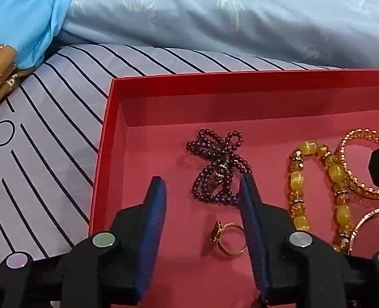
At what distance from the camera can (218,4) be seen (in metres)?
0.250

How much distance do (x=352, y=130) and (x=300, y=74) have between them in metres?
0.064

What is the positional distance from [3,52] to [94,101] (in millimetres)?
97

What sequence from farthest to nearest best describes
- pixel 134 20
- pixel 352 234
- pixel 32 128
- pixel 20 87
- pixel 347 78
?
1. pixel 134 20
2. pixel 20 87
3. pixel 32 128
4. pixel 347 78
5. pixel 352 234

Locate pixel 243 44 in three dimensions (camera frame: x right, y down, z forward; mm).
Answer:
(51, -103, 265)

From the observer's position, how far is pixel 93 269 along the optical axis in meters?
0.071

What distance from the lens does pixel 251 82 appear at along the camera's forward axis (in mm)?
188

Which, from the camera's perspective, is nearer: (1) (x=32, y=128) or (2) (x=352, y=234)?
(2) (x=352, y=234)

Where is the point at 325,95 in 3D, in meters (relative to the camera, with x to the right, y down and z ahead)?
(0.100, -0.041, 0.199)

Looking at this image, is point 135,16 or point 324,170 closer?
point 324,170

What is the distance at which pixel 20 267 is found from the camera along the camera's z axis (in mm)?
69

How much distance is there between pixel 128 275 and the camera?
0.074 metres

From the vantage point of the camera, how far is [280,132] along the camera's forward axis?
0.690 feet

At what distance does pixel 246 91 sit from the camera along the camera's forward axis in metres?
0.193

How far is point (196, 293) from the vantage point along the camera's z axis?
0.509 feet

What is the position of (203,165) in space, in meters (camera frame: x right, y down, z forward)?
(0.009, 0.008, 0.198)

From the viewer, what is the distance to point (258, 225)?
0.090 m

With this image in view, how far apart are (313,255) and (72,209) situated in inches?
6.18

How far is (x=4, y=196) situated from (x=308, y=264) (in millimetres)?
201

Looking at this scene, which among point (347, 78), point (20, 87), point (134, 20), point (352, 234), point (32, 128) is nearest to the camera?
point (352, 234)

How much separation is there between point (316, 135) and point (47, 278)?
0.648 ft

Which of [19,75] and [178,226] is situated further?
[19,75]

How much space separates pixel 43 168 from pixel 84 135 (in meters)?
0.041
